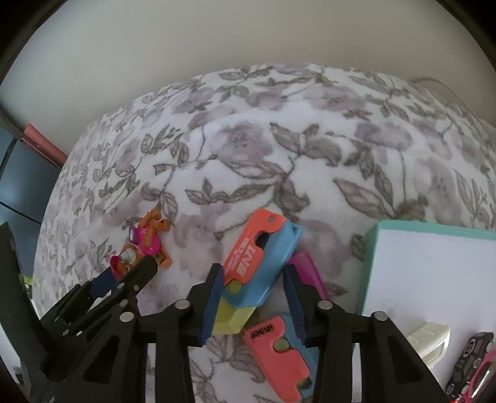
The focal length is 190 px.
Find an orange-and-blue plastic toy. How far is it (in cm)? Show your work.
Pixel: (267, 241)
Endpoints: (225, 261), (271, 288)
Apparent span = sqrt((271 - 225)^2 + (288 - 261)^2) = 53 px
Real span ≈ 3.6 cm
Distance from the camera = focal length * real span / apparent span = 190 * 3.6 / 53 = 12.9 cm
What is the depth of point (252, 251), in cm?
12.3
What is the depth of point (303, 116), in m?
0.18
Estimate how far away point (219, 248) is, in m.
0.16
